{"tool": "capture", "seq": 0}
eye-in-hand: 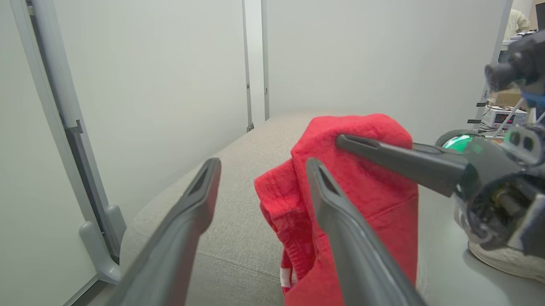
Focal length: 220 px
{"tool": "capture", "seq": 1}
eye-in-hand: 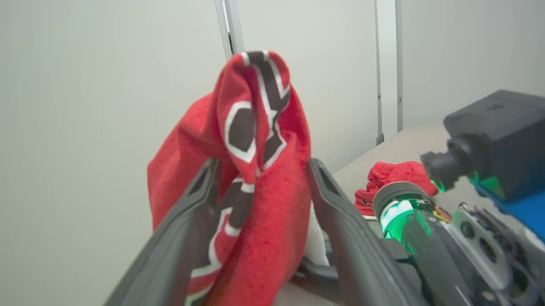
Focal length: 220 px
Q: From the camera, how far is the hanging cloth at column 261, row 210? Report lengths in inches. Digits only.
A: 3.8
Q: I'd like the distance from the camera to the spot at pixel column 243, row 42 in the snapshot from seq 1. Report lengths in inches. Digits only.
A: 28.2
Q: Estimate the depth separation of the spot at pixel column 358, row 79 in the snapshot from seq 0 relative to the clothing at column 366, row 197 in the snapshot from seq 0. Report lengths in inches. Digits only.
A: 36.6
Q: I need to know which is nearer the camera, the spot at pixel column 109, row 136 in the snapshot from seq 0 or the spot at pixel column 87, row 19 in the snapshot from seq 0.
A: spot at pixel column 87, row 19 in the snapshot from seq 0
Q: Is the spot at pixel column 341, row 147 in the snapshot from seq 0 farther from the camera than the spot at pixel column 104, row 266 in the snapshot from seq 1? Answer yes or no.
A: no
